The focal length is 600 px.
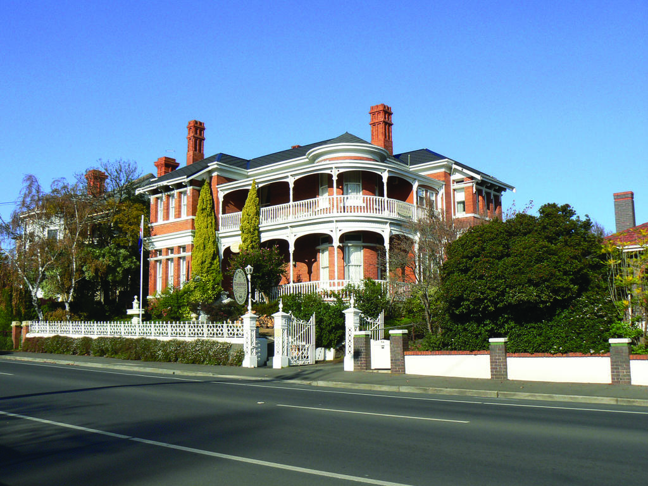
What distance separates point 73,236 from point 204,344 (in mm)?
15645

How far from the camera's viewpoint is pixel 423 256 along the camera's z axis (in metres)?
27.5

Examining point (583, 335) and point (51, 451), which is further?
point (583, 335)

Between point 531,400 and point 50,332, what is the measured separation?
2621 centimetres

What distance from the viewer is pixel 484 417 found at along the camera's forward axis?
973cm

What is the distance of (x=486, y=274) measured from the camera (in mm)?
17078

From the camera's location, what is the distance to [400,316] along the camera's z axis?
2605 cm

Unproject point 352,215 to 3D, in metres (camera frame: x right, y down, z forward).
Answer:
(1.39, -1.33, 28.92)

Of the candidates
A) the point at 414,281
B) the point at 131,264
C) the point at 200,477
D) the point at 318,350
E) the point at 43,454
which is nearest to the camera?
the point at 200,477

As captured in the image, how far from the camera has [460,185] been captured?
117 feet

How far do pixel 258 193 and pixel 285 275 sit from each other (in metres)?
5.88

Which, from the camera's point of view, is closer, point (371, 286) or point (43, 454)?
point (43, 454)

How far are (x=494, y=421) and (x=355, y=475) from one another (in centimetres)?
420

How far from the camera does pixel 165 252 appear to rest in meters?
36.6

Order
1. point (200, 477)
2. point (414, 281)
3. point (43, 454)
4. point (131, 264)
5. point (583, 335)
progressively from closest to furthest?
point (200, 477) < point (43, 454) < point (583, 335) < point (414, 281) < point (131, 264)

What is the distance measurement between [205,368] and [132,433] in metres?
13.2

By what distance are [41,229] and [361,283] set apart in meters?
19.5

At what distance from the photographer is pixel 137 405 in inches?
433

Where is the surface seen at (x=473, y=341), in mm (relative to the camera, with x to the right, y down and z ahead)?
(4503, 2973, 18062)

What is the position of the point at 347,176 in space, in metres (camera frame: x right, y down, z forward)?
(1.28, -3.59, 32.19)

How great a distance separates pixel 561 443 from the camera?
7496 mm

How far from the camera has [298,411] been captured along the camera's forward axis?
10414 mm

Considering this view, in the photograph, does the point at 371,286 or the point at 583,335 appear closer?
the point at 583,335
